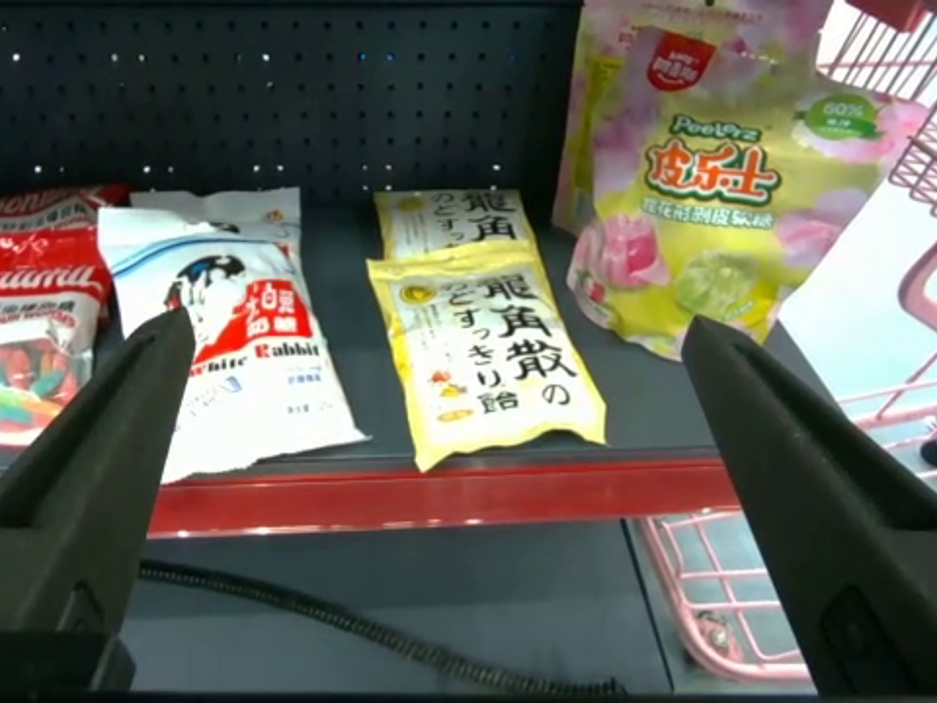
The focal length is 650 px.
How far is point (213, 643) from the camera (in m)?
0.640
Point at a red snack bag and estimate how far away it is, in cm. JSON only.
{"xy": [2, 372], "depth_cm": 38.0}
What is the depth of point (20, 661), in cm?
6.2
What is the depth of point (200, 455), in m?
0.338
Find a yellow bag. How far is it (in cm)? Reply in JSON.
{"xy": [498, 383], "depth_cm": 38.4}
